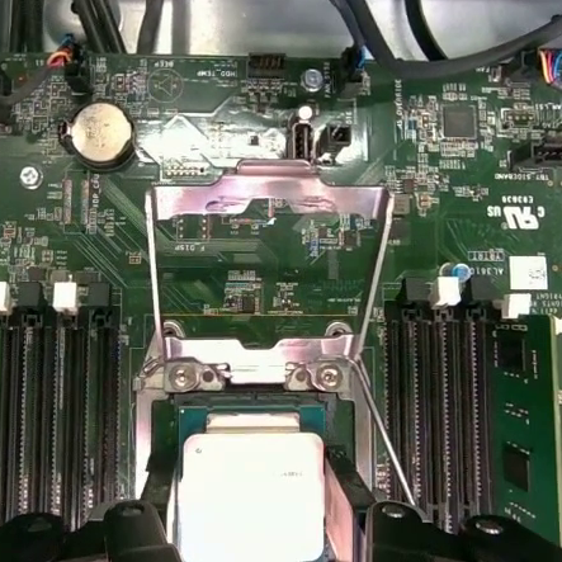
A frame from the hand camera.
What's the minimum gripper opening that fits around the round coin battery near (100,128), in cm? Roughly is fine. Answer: Approximately 2cm.
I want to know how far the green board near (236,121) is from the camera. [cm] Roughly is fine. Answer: Roughly 17cm.
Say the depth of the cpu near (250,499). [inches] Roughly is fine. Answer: Maybe 6in.
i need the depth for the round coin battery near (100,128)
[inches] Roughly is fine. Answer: That's 6in.
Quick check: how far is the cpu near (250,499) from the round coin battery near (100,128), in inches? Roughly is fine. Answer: Around 5in, point to point.
